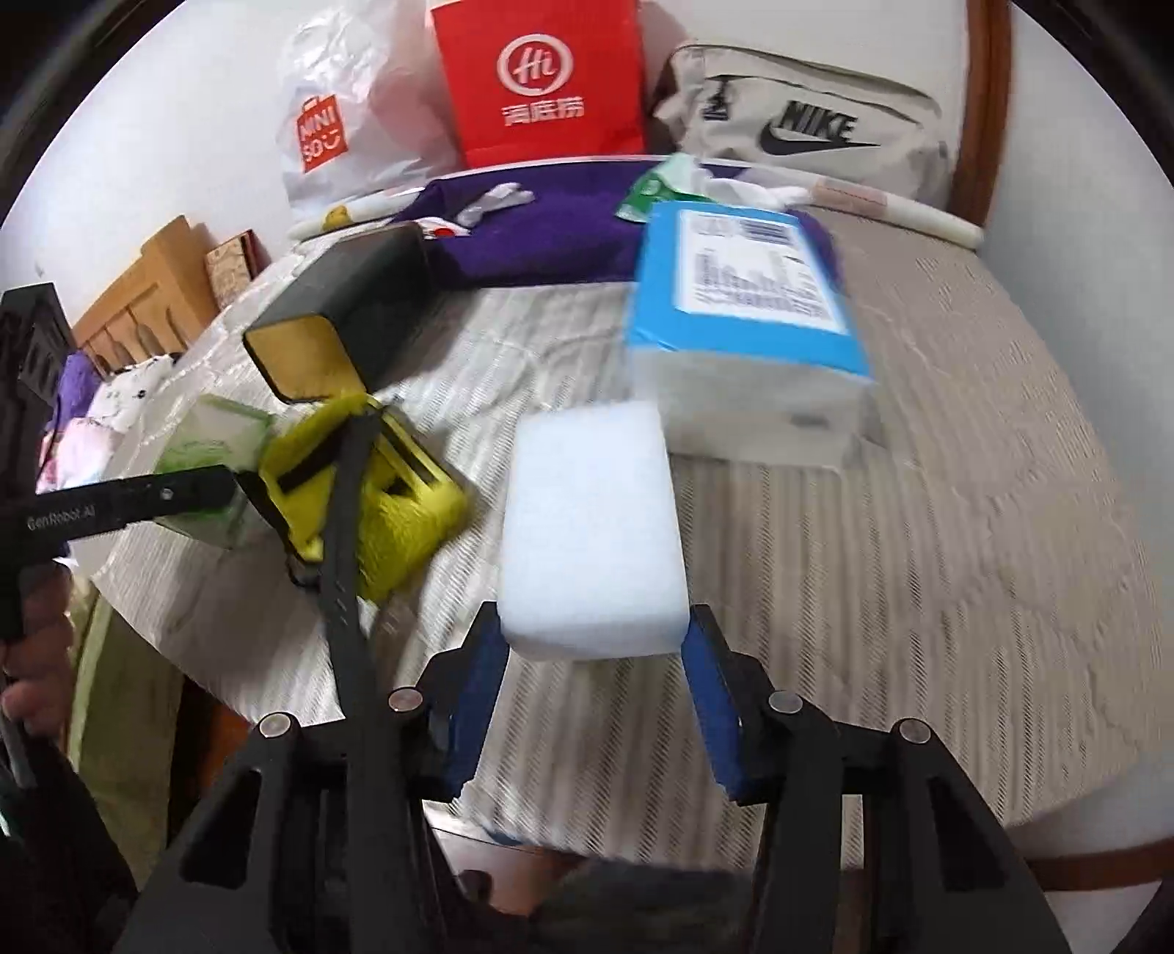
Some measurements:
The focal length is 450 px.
Could you estimate the x, y, z coordinates of the blue tissue pack relative to the camera? I'd like them in centimetres, and the axes are x right, y down, z forward. [5.3, -6.7, 14.8]
